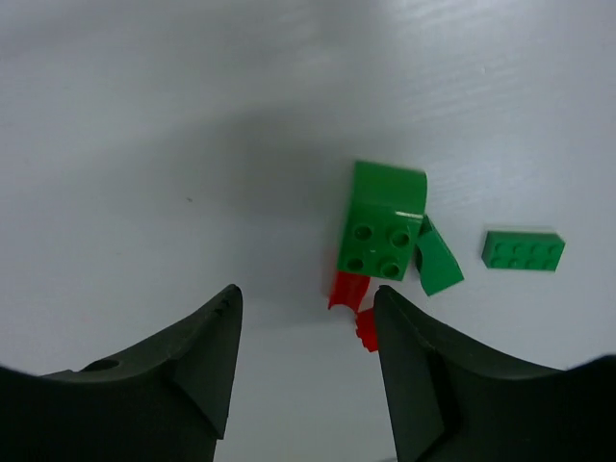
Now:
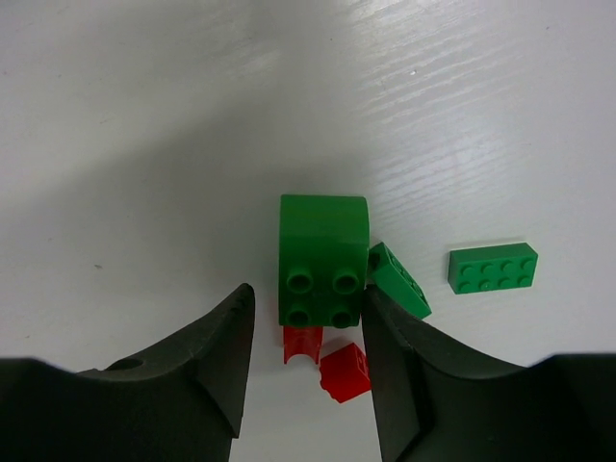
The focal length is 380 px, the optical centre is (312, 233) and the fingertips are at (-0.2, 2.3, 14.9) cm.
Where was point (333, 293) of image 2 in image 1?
[389, 246]
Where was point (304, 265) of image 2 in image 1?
[368, 220]
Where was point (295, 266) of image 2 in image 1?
[360, 219]
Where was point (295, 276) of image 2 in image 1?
[360, 227]
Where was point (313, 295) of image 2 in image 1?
[370, 247]
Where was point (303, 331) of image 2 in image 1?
[351, 281]
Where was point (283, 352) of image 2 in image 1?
[328, 299]
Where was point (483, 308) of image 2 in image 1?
[511, 283]
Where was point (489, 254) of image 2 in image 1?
[521, 237]
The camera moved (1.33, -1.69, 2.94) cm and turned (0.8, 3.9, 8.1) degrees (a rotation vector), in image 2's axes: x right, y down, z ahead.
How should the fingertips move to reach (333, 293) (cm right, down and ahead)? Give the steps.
Same point in image 1: (389, 246)
Lens distortion: small
Corrected for the turn = (389, 246) rotated by (-0.8, -3.9, -8.1) degrees = (364, 242)
Disparity in y = 242 − 293 = -51 px
Pixels from centre = 242 − 233 = 9 px
Depth = (focal length × move down − pixels from centre × move ahead) ÷ disparity = (380 × (-1.69) − 9 × 2.94) ÷ (-51) = (-642.2 − 26.46) ÷ (-51) = -668.66 ÷ (-51) = 13.1 cm
Right of the camera = (x − centre x) × depth ÷ focal length = (333 − 312) × 13.1 ÷ 380 = 0.7 cm
Down from the camera = (y − centre y) × depth ÷ focal length = (293 − 233) × 13.1 ÷ 380 = 2.1 cm
From the fingertips = (right, down, depth) − fingertips = (0.7, 2.1, 13.1) − (-0.2, 2.3, 14.9) = (0.9, -0.2, -1.8) cm
Between the fingers? maybe
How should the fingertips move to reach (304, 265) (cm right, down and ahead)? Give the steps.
Same point in image 1: (368, 220)
Lens distortion: small
Corrected for the turn = (368, 220) rotated by (-0.8, -3.9, -8.1) degrees = (340, 219)
Disparity in y = 219 − 265 = -46 px
Pixels from centre = 219 − 233 = -14 px
Depth = (focal length × move down − pixels from centre × move ahead) ÷ disparity = (380 × (-1.69) − (-14) × 2.94) ÷ (-46) = (-642.2 − (-41.16)) ÷ (-46) = -601.04 ÷ (-46) = 13.1 cm
Right of the camera = (x − centre x) × depth ÷ focal length = (304 − 312) × 13.1 ÷ 380 = -0.3 cm
Down from the camera = (y − centre y) × depth ÷ focal length = (265 − 233) × 13.1 ÷ 380 = 1.1 cm
From the fingertips = (right, down, depth) − fingertips = (-0.3, 1.1, 13.1) − (-0.2, 2.3, 14.9) = (-0.1, -1.2, -1.8) cm
Between the fingers? no
